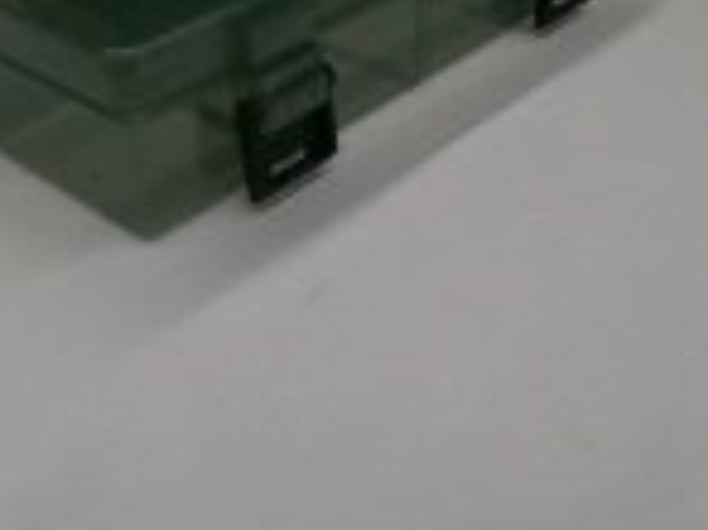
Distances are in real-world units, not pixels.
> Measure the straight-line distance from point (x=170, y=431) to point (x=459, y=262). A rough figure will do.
76 mm
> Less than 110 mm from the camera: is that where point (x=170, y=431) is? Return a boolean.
False
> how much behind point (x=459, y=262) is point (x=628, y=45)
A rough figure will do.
82 mm
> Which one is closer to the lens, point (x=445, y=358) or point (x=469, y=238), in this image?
Point (x=445, y=358)
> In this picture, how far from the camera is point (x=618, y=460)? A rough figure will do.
187 mm
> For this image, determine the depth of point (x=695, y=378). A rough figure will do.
203 mm
